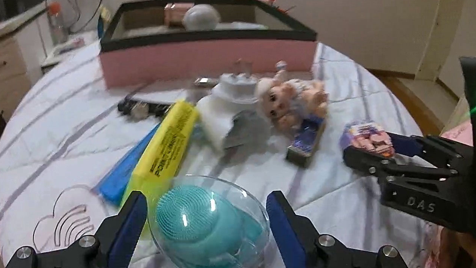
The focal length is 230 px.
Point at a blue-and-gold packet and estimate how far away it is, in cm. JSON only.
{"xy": [308, 138], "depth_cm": 18.5}
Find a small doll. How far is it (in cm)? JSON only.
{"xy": [288, 104], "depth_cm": 19.5}
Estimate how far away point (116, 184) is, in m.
0.150
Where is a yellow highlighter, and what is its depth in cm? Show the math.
Location: (164, 150)
Edges: (145, 148), (179, 167)
Size in pixels = sqrt((179 - 145)^2 + (167 - 148)^2) = 39 px
Physical size ≈ 2.8 cm
Depth = focal length * physical size / size in pixels = 230 * 2.8 / 39 = 16.5 cm
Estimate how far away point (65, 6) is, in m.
1.072
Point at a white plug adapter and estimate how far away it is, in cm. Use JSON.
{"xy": [233, 108], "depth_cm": 17.0}
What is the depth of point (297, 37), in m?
0.265
